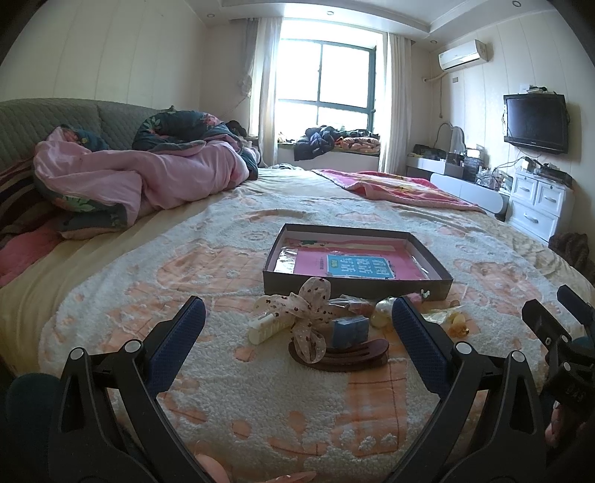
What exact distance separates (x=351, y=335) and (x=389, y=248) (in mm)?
323

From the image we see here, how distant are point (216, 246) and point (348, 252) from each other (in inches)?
10.98

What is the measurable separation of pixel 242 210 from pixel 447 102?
3200mm

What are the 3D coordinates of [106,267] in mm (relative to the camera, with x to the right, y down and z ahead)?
(-370, 60, 329)

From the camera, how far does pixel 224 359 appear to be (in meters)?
0.205

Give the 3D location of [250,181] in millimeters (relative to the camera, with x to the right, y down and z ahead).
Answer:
(-261, -310, 1241)

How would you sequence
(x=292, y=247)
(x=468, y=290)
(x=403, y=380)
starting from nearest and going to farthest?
(x=403, y=380) → (x=468, y=290) → (x=292, y=247)

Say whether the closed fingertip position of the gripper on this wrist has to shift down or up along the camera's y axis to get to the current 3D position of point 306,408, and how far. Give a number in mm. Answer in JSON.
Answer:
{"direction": "down", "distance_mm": 117}

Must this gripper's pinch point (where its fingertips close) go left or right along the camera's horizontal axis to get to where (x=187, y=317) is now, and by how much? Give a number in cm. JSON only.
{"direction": "left", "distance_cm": 4.7}

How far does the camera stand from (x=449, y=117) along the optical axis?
225.6 cm

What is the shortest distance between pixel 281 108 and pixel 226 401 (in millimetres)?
3485

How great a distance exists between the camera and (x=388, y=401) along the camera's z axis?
16.4cm

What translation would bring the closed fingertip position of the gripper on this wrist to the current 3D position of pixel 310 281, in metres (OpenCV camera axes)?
(0.016, 0.017, 0.129)

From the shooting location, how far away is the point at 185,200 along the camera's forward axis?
2.477 ft

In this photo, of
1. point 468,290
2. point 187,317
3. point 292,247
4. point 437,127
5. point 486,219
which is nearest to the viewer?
point 187,317

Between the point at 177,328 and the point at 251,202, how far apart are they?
0.771m

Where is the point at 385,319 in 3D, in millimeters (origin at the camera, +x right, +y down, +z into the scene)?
(108, 100, 252)

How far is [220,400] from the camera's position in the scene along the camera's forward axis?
0.160 m

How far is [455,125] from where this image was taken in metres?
2.143

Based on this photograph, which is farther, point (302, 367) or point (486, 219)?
point (486, 219)

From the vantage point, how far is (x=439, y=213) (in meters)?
0.832

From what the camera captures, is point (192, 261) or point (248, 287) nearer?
point (248, 287)

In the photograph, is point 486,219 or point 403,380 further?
point 486,219

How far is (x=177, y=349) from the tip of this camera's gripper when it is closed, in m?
0.074

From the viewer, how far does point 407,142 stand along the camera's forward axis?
272.2 cm

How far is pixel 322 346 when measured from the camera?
0.207 m

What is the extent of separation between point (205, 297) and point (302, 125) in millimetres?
3326
